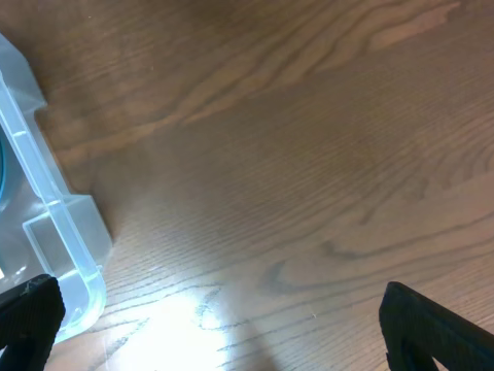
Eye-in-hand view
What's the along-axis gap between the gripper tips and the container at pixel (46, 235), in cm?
about 21.8 cm

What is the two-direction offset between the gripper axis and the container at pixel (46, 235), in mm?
left 177 mm; down 120 mm

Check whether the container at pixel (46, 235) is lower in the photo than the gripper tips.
no

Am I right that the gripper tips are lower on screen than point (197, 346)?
no

